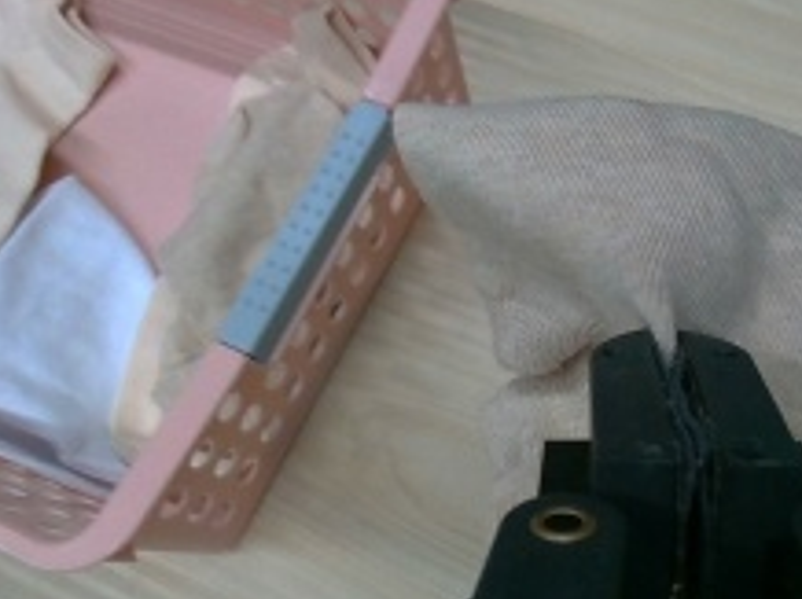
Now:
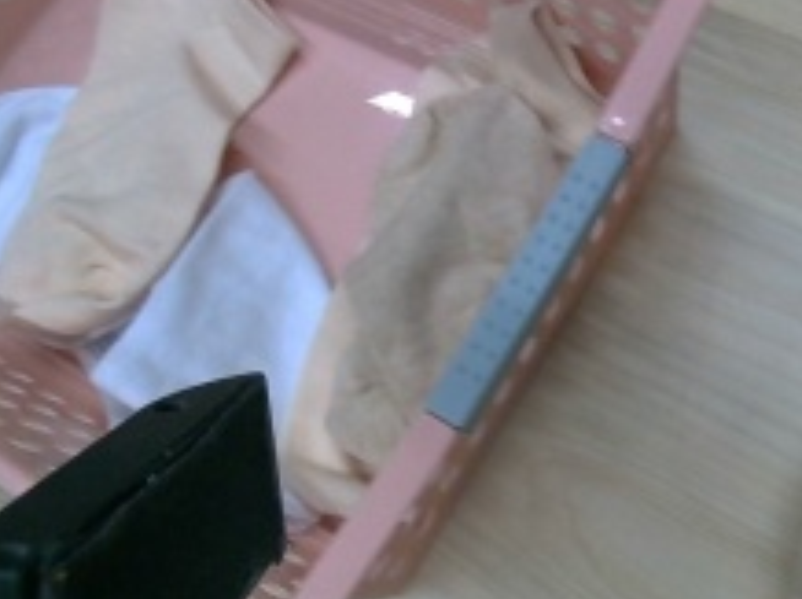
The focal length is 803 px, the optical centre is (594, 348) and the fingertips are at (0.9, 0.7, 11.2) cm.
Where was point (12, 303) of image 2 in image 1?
out of view
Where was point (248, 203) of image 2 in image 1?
[70, 204]
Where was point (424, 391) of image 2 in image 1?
[220, 328]
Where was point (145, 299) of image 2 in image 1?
out of view
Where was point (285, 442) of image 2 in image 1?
[115, 418]
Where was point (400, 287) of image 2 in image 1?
[211, 258]
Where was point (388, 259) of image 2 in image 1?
[198, 233]
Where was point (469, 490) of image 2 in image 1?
[296, 446]
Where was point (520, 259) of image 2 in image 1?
[298, 207]
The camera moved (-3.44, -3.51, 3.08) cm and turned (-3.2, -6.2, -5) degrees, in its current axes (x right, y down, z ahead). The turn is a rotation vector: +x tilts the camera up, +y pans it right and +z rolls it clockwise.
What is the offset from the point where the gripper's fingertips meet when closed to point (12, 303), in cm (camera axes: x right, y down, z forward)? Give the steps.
In image 1: out of view, so can't triangulate
Estimated depth ≈ 27.2 cm
Right of the camera ≈ -19.9 cm
Down from the camera ≈ -1.5 cm
From the fingertips = (right, down, depth) − fingertips = (-19.9, -1.5, 27.2) − (0.9, 0.7, 11.2) = (-20.8, -2.2, 16.0) cm
Would closing now pinch that exact spot? no
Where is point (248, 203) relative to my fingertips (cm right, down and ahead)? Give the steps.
In image 1: (70, 204)
Lens distortion: small
Corrected for the turn = (70, 204) rotated by (3.2, 6.2, 5) degrees = (196, 128)
Shift in y = 128 − 203 = -75 px
Pixels from centre = 128 − 348 = -220 px
Depth = (focal length × move down − pixels from centre × move ahead) / shift = (803 × (-3.51) − (-220) × 3.08) / (-75) = (-2818.53 − (-677.6)) / (-75) = -2140.93 / (-75) = 28.5 cm
Right of the camera = (x − centre x) × depth / focal length = (248 − 594) × 28.5 / 803 = -12.3 cm
Down from the camera = (y − centre y) × depth / focal length = (203 − 348) × 28.5 / 803 = -5.1 cm
From the fingertips = (right, down, depth) − fingertips = (-12.3, -5.1, 28.5) − (0.9, 0.7, 11.2) = (-13.2, -5.8, 17.3) cm
Would closing now pinch that exact spot? no
